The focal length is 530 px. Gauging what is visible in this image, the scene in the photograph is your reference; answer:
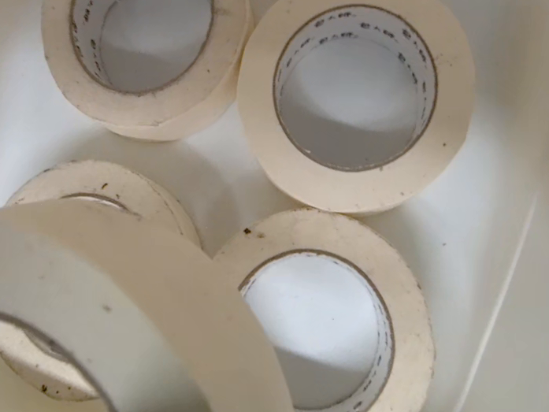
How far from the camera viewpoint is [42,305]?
0.102 meters

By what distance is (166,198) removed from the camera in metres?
0.279

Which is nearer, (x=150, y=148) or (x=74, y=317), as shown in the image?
(x=74, y=317)

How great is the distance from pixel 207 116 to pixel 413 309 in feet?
0.465

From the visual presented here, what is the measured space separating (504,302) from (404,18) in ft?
0.456

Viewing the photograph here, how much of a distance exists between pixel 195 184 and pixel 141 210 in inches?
1.74

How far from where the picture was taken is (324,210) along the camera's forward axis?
0.270 metres

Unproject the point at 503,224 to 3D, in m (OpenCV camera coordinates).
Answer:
(0.116, 0.008, 0.287)

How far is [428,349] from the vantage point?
0.260 m

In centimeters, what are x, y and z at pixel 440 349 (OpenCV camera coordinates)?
(8.5, 6.9, 28.9)

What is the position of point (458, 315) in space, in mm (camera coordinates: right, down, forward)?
(94, 53, 291)

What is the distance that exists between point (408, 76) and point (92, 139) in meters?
0.187

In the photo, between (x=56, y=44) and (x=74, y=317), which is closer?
(x=74, y=317)

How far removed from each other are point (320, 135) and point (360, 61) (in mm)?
46

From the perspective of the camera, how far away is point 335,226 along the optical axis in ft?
0.876

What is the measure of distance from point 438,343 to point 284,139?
12.8 cm

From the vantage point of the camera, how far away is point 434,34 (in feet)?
0.893

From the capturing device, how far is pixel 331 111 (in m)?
0.310

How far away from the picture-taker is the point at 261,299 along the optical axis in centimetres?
29.8

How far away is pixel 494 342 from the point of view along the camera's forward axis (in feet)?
0.877
